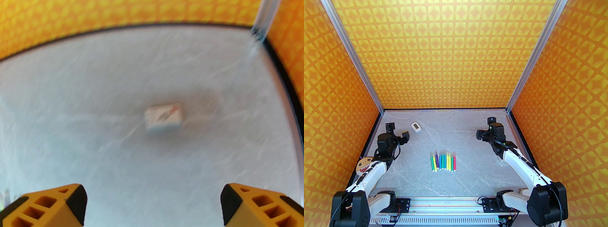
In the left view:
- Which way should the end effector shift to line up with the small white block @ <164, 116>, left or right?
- Right
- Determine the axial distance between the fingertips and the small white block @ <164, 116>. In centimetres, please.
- 18.1cm
